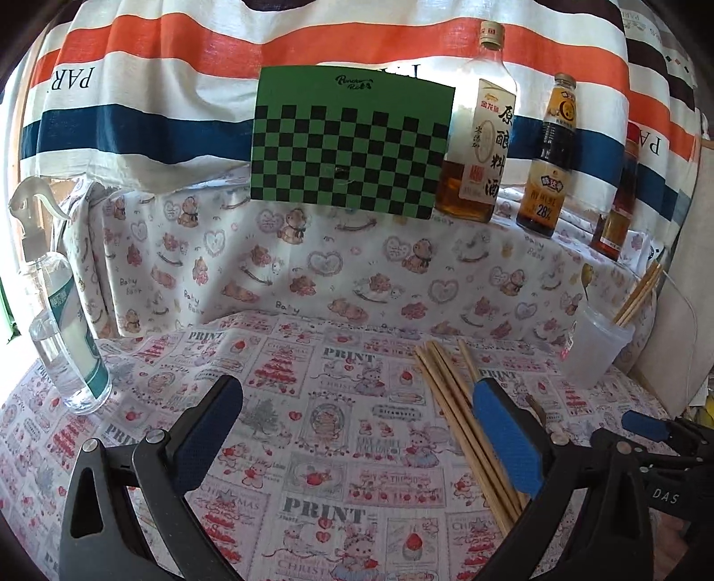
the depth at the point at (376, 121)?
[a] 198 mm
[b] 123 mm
a
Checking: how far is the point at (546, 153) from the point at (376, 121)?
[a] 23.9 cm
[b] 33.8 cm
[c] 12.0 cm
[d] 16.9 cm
a
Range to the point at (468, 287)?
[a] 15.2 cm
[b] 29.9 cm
b
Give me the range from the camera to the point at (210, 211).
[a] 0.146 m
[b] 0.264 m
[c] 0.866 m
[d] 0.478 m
b
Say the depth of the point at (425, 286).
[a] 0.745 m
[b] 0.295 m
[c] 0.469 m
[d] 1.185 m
b
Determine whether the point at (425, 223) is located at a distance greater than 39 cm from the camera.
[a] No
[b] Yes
a
